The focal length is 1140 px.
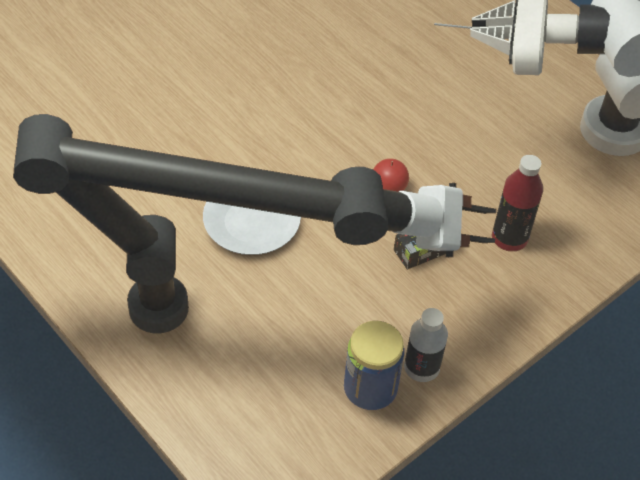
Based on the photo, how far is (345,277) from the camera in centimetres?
174.1

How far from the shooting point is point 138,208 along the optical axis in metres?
1.807

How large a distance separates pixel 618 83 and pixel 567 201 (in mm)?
203

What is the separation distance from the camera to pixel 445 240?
1.489m

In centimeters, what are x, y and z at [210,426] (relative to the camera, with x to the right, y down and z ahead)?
(-15.1, 25.8, 157.8)

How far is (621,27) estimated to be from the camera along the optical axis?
156.6 centimetres

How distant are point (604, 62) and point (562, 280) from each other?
372mm

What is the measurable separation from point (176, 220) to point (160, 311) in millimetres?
199

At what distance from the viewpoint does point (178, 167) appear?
1388 mm

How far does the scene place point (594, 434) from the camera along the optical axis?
2.394 meters

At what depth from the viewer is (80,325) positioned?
1.670 meters

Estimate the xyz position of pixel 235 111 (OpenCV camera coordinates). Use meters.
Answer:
(-0.144, -0.219, 1.944)

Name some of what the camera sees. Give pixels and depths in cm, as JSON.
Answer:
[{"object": "jar", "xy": [373, 365], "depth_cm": 150.9}]

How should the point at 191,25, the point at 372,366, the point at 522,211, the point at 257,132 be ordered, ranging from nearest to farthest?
the point at 372,366
the point at 522,211
the point at 257,132
the point at 191,25

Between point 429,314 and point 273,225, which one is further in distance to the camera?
point 273,225

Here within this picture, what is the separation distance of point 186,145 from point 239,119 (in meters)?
0.105

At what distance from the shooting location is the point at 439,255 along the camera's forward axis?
1.769 metres

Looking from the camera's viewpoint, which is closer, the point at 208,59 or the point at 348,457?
the point at 348,457
